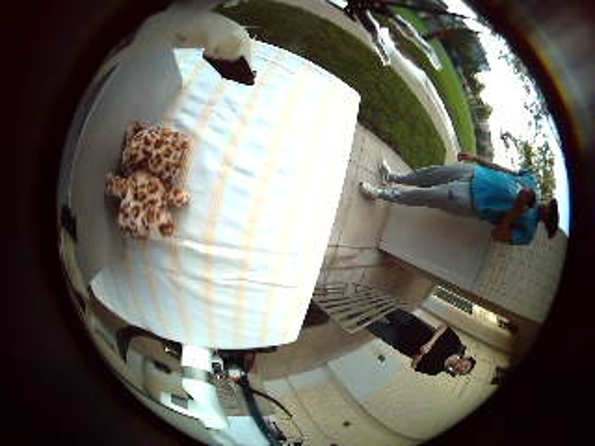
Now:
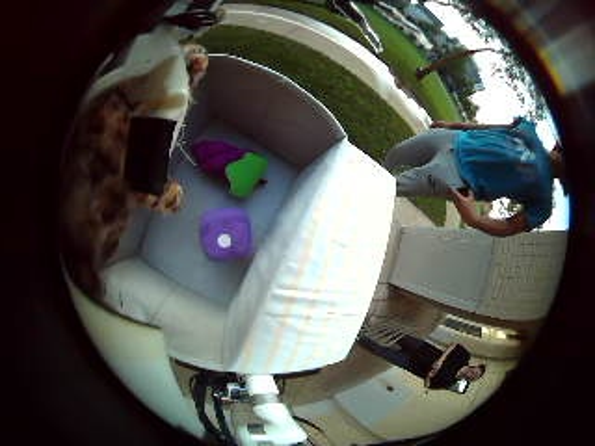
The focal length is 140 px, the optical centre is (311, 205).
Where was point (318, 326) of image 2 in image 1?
[230, 296]
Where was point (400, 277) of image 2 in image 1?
[390, 243]
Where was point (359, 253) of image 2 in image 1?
[282, 189]
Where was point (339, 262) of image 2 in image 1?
[240, 201]
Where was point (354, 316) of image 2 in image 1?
[291, 290]
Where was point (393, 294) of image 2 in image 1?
[383, 260]
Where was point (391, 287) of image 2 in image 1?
[381, 252]
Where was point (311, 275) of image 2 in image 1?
[195, 217]
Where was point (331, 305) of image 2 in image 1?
[241, 269]
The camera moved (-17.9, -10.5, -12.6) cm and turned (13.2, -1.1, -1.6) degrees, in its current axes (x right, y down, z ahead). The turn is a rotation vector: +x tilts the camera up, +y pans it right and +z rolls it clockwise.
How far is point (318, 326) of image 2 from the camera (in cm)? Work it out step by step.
Same point in image 1: (230, 296)
Lens distortion: too large to triangulate
Depth ≈ 30.0 cm
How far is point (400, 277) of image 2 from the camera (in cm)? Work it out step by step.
Same point in image 1: (390, 243)
Lens distortion: too large to triangulate
Depth ≈ 142.4 cm
